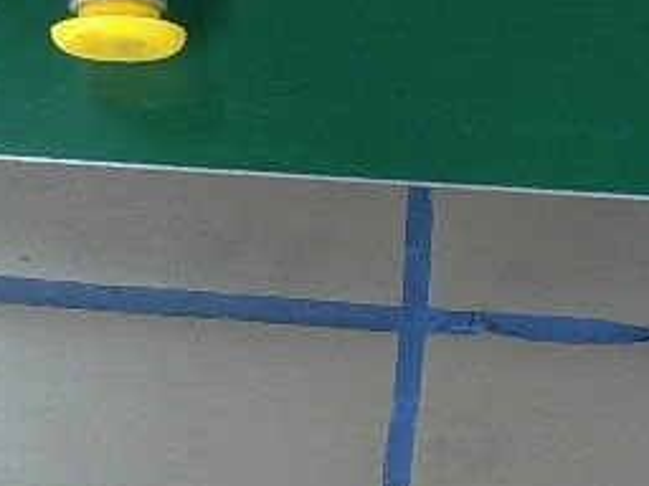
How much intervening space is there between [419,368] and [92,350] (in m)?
0.124

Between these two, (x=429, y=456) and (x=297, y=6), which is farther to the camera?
(x=429, y=456)

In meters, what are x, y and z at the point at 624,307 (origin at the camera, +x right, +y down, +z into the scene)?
(0.113, 0.024, 0.446)

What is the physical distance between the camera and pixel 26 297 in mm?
442

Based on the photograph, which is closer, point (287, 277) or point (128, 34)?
point (128, 34)

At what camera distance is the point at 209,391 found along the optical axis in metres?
0.444

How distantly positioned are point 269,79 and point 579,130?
97 millimetres

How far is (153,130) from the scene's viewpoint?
14.52 inches

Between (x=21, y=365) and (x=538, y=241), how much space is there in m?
0.200

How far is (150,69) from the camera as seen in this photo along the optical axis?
1.210 ft

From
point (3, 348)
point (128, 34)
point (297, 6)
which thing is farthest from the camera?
point (3, 348)

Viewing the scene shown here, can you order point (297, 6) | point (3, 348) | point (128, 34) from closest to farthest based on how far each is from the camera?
point (128, 34)
point (297, 6)
point (3, 348)

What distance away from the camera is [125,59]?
36.3 cm

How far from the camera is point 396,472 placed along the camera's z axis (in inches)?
17.57

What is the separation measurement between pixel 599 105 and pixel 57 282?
0.206 meters

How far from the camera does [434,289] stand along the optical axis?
1.458 feet

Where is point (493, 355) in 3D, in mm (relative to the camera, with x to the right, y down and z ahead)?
(64, 43, 446)

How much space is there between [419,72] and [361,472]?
0.524 ft

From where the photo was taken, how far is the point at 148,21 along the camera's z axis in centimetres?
34.6

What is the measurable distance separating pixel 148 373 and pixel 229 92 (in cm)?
12.6

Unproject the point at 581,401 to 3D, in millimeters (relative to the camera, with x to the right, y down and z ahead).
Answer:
(98, 60, 447)

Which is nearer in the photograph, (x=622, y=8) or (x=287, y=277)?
(x=622, y=8)

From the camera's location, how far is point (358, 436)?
446mm
